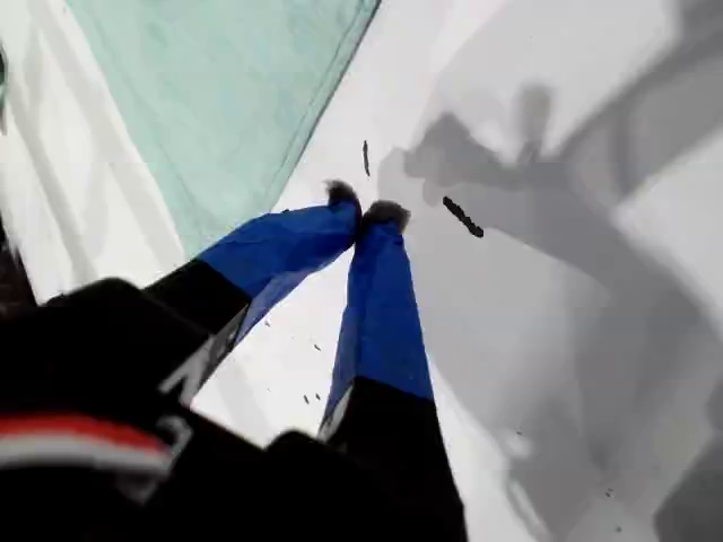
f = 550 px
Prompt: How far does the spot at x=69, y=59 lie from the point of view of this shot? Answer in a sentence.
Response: Along the camera's viewing axis, the spot at x=69, y=59 is 16.3 in out.

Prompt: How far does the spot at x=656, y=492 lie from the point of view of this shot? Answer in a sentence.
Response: Along the camera's viewing axis, the spot at x=656, y=492 is 6.5 in out.

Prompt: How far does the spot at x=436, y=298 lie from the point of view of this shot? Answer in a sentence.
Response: Along the camera's viewing axis, the spot at x=436, y=298 is 8.4 in out.

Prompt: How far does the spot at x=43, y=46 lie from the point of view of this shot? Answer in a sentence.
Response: Along the camera's viewing axis, the spot at x=43, y=46 is 17.6 in out.

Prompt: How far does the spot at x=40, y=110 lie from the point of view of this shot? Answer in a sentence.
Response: Along the camera's viewing axis, the spot at x=40, y=110 is 19.5 in out.

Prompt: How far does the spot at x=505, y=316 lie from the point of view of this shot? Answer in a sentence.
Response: Along the camera's viewing axis, the spot at x=505, y=316 is 7.7 in out.

